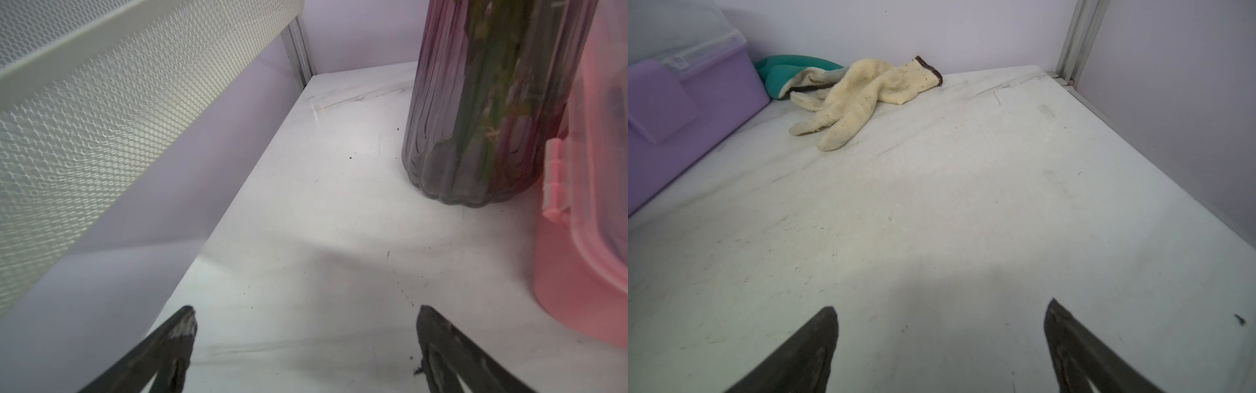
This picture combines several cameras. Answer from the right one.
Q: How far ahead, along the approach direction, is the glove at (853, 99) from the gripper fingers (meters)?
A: Approx. 0.279 meters
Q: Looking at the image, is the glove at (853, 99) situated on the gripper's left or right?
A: Left
